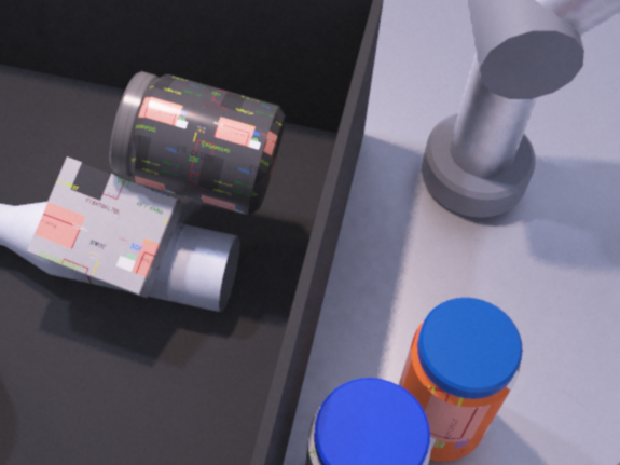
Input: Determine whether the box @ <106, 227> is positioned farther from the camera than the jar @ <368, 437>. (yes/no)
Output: yes
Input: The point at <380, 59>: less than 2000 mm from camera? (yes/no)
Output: yes
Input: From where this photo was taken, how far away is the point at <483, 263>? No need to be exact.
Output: The point at <483, 263> sits about 768 mm away.
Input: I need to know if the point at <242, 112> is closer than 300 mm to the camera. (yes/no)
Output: no
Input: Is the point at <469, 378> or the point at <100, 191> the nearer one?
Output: I'd say the point at <469, 378>.
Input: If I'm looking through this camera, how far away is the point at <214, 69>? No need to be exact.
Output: Close to 794 mm.
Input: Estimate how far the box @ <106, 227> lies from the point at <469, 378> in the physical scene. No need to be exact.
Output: Close to 279 mm.
